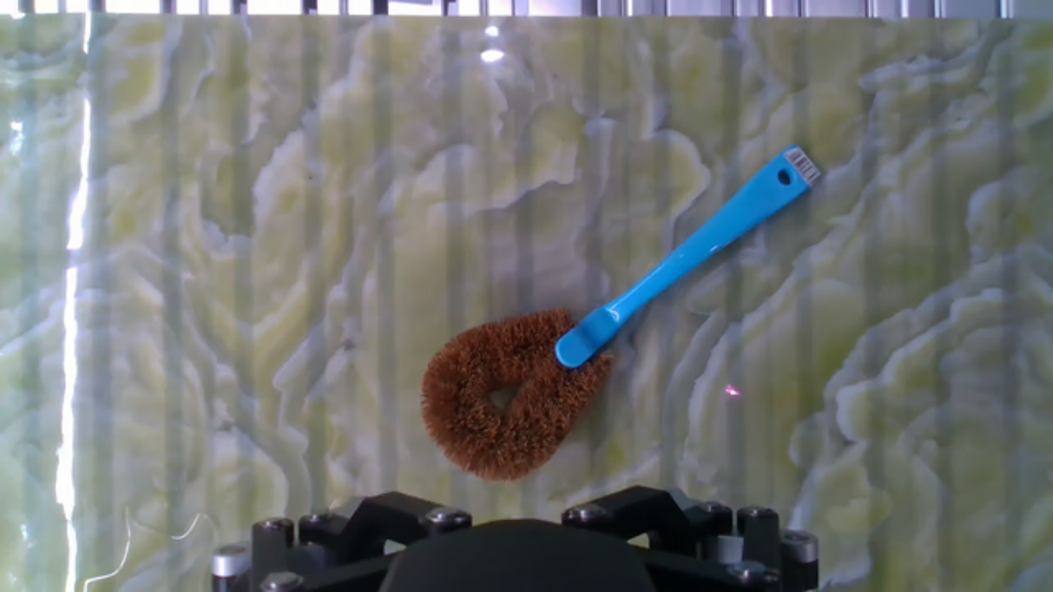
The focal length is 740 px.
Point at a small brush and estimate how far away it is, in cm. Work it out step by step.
Location: (787, 175)
Endpoints: (557, 356), (809, 160)
Span in the image = √((809 − 557)² + (356 − 160)²) = 319 px
Real span ≈ 18.1 cm
Depth = focal length × real span ÷ span in the image = 740 × 18.1 ÷ 319 = 42.0 cm
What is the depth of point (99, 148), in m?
0.42
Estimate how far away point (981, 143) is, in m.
0.43
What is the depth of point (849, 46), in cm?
43.0
